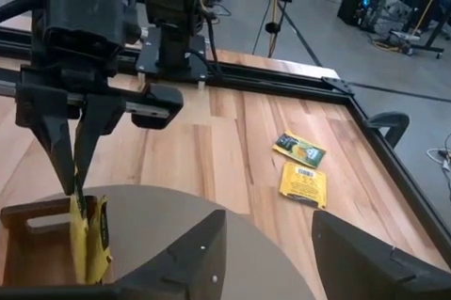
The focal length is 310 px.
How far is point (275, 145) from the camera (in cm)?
48.7
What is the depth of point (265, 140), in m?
0.49
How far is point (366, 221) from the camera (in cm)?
41.1
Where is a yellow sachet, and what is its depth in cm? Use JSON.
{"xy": [304, 180], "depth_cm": 43.7}
